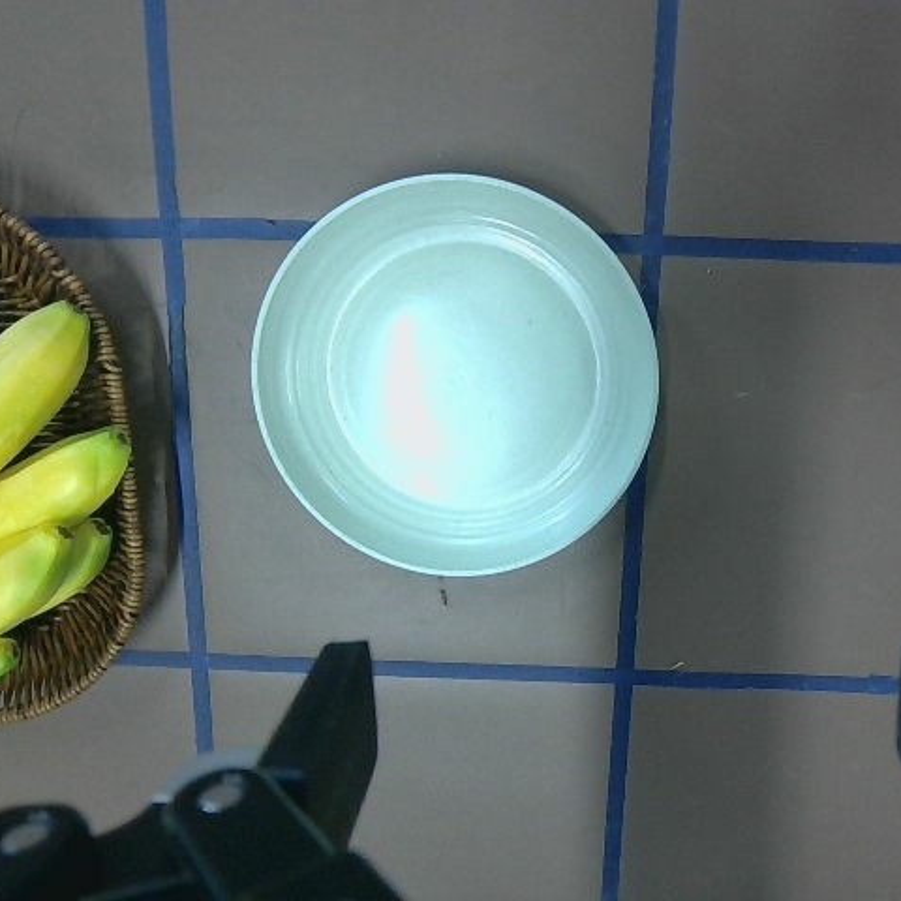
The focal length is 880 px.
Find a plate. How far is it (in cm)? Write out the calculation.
Position in the image: (455, 355)
Endpoints: (252, 374), (656, 374)
Apparent size = 656 - 252 = 404 px
Actual size ≈ 19.7 cm
Distance from the camera = focal length · actual size / apparent size = 880 · 19.7 / 404 = 42.9 cm
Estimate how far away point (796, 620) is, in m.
0.49
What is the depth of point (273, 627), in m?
0.49
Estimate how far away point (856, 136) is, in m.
0.42
